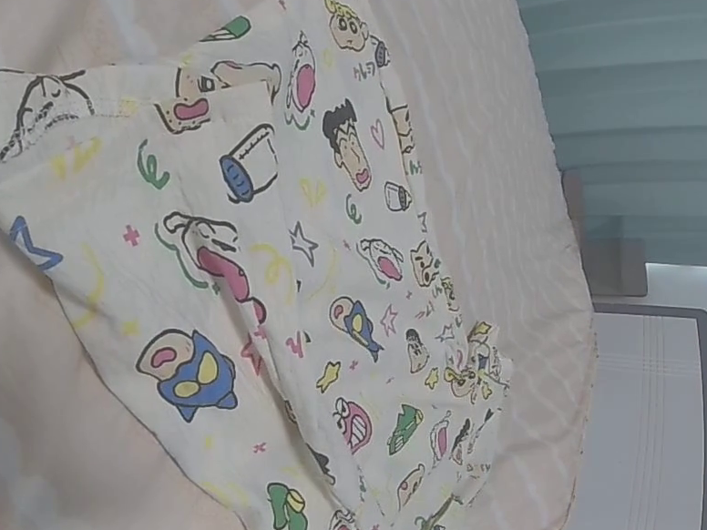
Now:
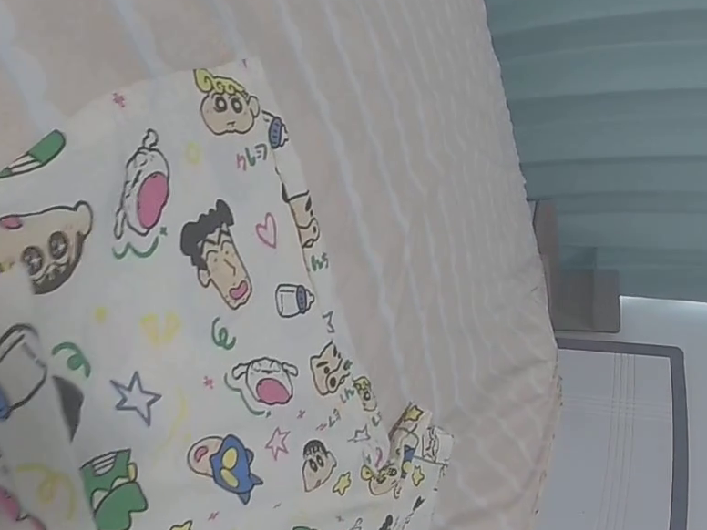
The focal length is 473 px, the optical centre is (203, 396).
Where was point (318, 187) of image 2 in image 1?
[411, 105]
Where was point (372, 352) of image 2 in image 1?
[451, 262]
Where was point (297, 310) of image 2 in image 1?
[399, 207]
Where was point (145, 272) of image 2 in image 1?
[302, 142]
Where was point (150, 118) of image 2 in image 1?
[301, 23]
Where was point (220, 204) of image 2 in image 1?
[347, 102]
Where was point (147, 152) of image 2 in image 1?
[302, 47]
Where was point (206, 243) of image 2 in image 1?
[339, 131]
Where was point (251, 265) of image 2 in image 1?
[369, 158]
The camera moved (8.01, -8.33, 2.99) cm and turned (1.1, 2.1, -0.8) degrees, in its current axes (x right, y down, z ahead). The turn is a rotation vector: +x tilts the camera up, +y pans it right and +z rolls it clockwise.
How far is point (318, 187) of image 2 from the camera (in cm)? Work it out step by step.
Same point in image 1: (411, 105)
Lens distortion: too large to triangulate
Depth by eye: about 33.1 cm
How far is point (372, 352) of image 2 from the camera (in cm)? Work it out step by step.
Same point in image 1: (451, 262)
Lens distortion: too large to triangulate
Depth by eye: about 41.6 cm
